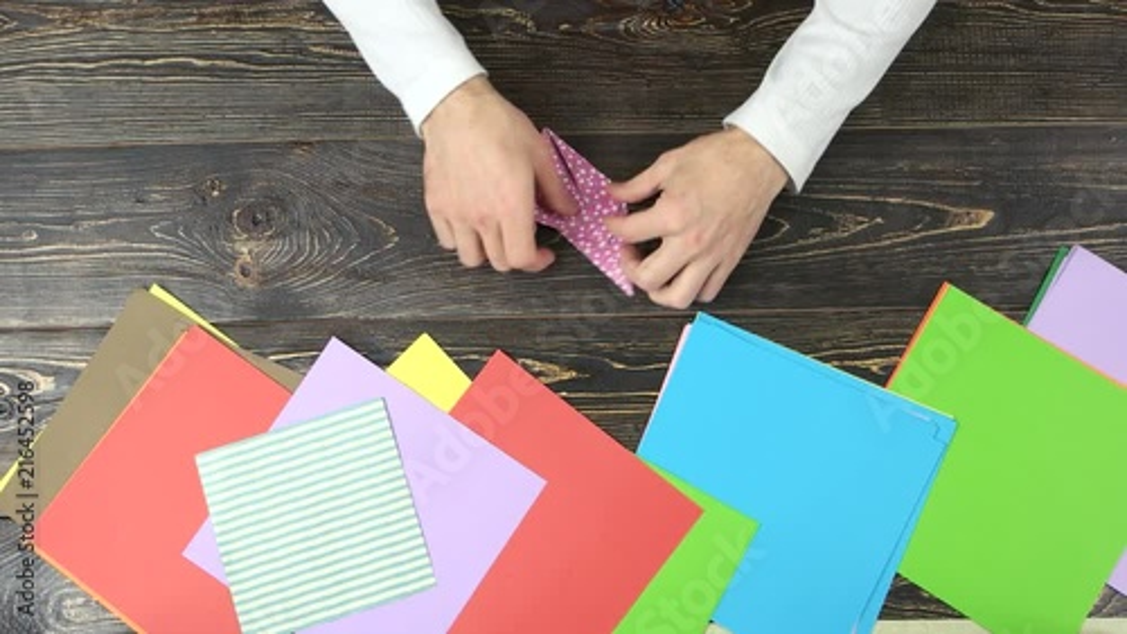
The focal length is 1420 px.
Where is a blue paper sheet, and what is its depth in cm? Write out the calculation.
Pixel: (799, 474)
Edges: (695, 321), (882, 603)
Size in pixels = √((882 - 695)² + (603 - 321)²) = 338 px
True size ≈ 26.1 cm
Distance = focal length × true size / size in pixels = 1420 × 26.1 / 338 = 109.7 cm
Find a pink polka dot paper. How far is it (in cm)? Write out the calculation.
Pixel: (589, 213)
Edges: (548, 129), (627, 294)
Size in pixels = √((627 - 548)² + (294 - 129)²) = 183 px
True size ≈ 14.3 cm
Distance = focal length × true size / size in pixels = 1420 × 14.3 / 183 = 111.0 cm
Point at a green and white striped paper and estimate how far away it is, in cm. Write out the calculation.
Pixel: (316, 520)
Edges: (228, 576), (402, 465)
Size in pixels = √((402 - 228)² + (576 - 465)²) = 206 px
True size ≈ 15.5 cm
Distance = focal length × true size / size in pixels = 1420 × 15.5 / 206 = 106.8 cm
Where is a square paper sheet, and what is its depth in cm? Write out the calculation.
Pixel: (569, 517)
Edges: (508, 357), (598, 630)
Size in pixels = √((598 - 508)² + (630 - 357)²) = 287 px
True size ≈ 21.9 cm
Distance = focal length × true size / size in pixels = 1420 × 21.9 / 287 = 108.4 cm
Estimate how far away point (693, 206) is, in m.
1.06
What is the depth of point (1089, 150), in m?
1.17
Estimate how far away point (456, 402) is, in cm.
109.9
